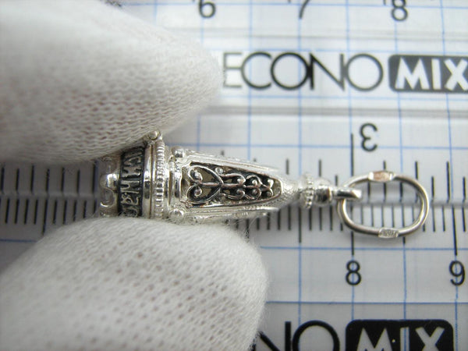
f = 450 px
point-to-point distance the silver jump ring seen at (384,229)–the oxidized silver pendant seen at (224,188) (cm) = 1.7
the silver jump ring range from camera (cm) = 4.5
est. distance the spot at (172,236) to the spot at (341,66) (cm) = 2.6
